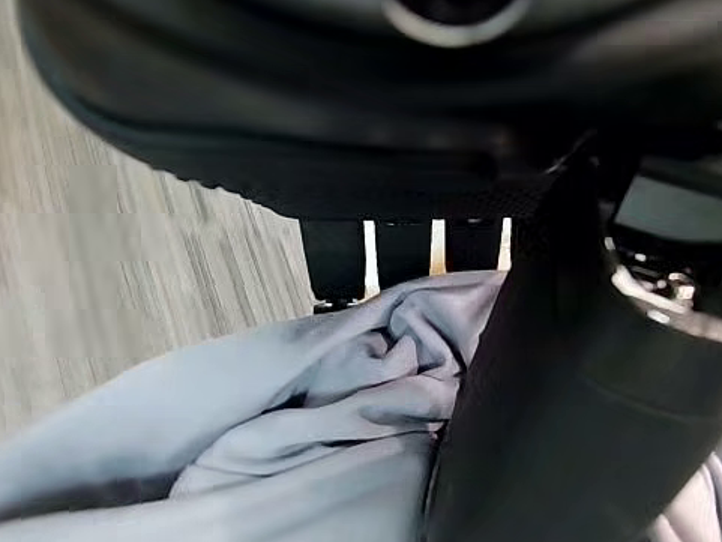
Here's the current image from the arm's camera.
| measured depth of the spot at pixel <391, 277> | 11.7 cm |
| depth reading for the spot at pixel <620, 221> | 6.0 cm |
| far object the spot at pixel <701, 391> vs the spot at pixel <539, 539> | the spot at pixel <539, 539> |
